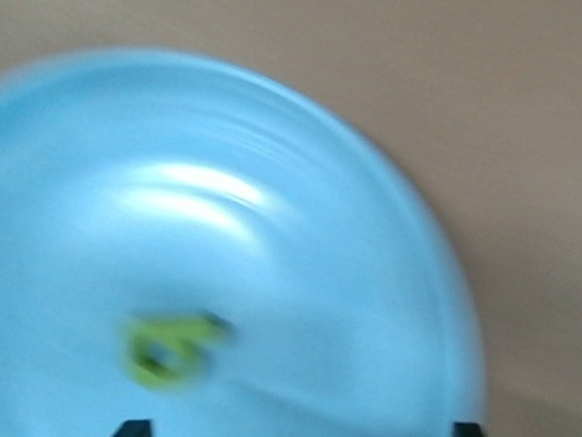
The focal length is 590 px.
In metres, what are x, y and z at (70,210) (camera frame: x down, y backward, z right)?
(-0.003, -0.200, -0.073)

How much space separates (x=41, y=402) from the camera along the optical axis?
0.208m

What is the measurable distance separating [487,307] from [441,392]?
0.111 feet

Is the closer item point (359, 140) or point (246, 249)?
point (359, 140)

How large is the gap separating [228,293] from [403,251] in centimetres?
6.0

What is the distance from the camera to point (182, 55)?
201 millimetres

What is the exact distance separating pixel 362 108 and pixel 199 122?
0.174ft

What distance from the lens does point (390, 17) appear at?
191 mm

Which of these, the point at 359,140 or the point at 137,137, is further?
the point at 137,137

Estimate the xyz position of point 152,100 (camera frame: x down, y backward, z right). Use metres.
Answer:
(-0.036, -0.187, -0.043)

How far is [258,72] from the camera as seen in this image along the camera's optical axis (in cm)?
19.8

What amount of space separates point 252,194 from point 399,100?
5.7 centimetres

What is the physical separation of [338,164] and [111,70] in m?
0.074

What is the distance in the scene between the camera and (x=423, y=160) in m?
0.192

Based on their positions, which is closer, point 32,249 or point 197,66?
point 197,66

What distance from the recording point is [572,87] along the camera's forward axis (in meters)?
0.184

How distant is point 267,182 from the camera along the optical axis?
189 millimetres

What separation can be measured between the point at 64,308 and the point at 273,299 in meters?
0.072

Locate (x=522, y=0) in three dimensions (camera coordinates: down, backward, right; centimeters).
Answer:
(-7.0, -18.5, 7.4)

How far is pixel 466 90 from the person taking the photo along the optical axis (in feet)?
0.619

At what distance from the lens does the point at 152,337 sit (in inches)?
7.70
